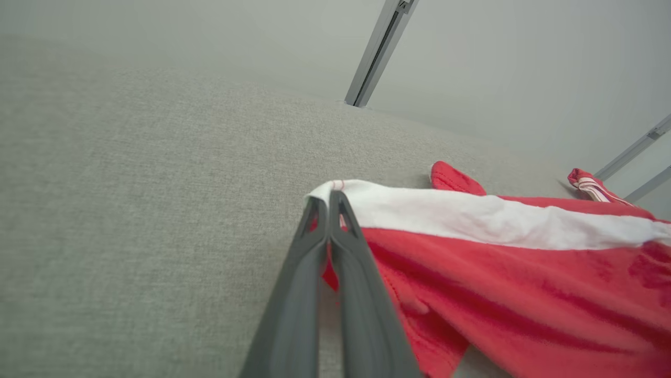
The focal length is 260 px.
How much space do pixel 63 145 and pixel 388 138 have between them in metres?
0.28

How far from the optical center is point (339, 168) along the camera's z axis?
0.750ft

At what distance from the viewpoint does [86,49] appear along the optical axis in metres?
0.25

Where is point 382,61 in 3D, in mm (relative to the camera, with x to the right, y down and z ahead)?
(113, -287, 615)

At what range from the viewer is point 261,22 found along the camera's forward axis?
1.691 ft

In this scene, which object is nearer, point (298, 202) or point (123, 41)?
point (298, 202)

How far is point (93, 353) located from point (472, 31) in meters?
0.77

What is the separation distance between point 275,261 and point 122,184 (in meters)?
0.10

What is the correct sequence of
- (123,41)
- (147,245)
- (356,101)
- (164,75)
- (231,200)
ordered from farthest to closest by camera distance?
(356,101), (123,41), (164,75), (231,200), (147,245)

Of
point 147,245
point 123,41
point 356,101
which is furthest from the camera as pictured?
point 356,101

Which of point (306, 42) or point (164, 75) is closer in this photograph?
point (164, 75)

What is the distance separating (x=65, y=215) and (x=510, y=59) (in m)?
0.86

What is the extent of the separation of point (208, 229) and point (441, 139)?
1.087 ft

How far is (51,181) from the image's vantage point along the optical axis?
135mm

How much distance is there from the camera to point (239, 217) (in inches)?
6.28

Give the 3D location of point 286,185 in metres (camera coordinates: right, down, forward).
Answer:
(-0.037, 0.004, 0.192)

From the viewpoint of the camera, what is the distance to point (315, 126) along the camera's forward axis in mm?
273

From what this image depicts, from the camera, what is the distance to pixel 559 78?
0.70 metres

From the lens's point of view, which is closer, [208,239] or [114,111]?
[208,239]

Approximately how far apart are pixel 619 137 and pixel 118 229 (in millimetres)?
1385

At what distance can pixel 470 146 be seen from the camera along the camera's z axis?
389 mm

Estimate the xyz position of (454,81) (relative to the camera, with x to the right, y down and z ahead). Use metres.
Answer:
(0.312, -0.260, 0.671)

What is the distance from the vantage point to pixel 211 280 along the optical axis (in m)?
0.13
